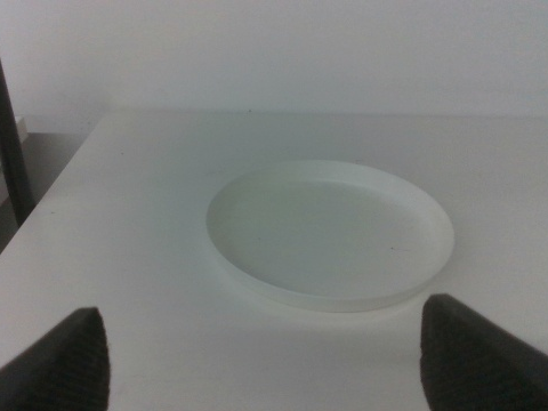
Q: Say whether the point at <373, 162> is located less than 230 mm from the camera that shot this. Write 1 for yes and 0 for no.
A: 0
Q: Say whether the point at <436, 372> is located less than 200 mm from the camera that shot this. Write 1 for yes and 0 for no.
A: 1
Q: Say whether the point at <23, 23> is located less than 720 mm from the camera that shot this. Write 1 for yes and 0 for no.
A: 1
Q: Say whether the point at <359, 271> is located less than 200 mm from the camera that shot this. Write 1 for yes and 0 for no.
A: 0
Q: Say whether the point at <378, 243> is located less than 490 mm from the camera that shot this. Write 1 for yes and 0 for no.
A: 1
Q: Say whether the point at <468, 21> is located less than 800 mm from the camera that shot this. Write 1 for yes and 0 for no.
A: 1
